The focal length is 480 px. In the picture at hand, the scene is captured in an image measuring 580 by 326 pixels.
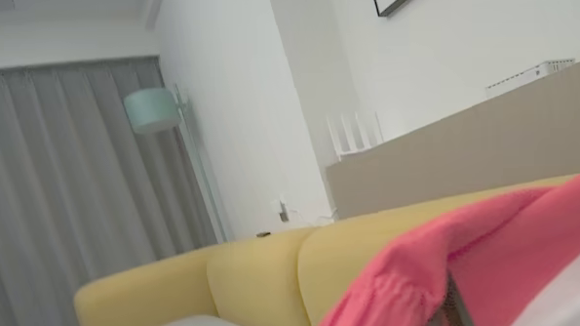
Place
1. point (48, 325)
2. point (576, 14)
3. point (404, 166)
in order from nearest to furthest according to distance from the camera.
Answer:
1. point (576, 14)
2. point (404, 166)
3. point (48, 325)

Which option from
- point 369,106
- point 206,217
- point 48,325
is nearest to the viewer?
point 369,106

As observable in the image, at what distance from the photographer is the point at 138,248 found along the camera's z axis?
3367 mm

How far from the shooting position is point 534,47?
1255 millimetres

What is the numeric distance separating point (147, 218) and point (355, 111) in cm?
192.7

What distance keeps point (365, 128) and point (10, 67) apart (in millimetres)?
2327

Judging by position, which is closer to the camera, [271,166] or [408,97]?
[408,97]

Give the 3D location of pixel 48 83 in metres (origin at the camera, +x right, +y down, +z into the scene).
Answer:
(-1.438, -0.461, 3.426)

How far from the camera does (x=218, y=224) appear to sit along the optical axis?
3394mm

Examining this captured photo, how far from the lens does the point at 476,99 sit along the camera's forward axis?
4.829 ft

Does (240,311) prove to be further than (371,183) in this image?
Yes

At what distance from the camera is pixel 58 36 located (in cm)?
340.1

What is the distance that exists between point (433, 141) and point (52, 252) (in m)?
2.664

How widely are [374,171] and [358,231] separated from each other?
0.397 metres

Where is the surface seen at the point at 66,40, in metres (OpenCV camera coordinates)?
(-1.314, -0.719, 3.417)

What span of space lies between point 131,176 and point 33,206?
564mm

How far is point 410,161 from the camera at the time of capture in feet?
4.694

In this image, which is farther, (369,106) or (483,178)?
(369,106)

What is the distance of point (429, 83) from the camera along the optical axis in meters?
1.658

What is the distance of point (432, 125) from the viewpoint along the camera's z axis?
52.00 inches

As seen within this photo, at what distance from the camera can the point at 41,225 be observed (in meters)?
3.208

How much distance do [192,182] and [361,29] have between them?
2007 mm

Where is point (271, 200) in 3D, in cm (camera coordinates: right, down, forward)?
(-8.6, 18.8, 246.1)
